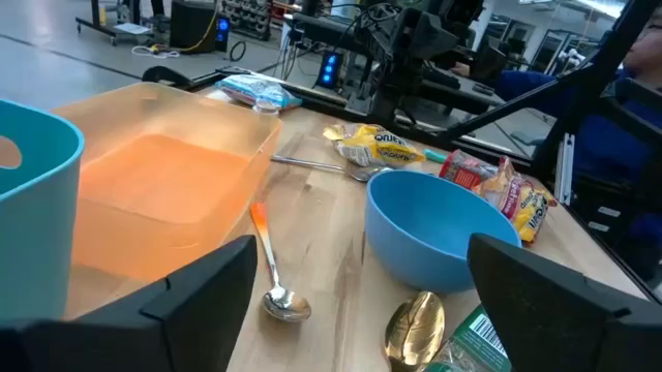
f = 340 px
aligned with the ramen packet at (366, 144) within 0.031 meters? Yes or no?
no
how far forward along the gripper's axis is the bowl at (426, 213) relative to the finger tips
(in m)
0.26 meters
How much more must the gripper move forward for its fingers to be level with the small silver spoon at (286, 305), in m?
0.10 meters
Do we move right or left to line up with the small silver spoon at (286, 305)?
left
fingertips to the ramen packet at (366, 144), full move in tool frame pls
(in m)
right by 0.04 meters, down by 0.05 meters and forward by 0.41 meters
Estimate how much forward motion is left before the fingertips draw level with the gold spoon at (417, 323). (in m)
0.10 meters
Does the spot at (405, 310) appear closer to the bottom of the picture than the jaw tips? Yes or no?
yes
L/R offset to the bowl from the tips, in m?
right by 0.10 meters
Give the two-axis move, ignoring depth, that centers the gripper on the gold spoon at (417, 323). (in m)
right by 0.05 meters and down by 0.12 meters
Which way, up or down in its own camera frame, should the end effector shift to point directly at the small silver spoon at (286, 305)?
down
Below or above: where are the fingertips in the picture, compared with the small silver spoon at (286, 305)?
above
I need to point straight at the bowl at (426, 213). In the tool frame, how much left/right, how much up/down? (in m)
right by 0.10 meters and down by 0.10 meters
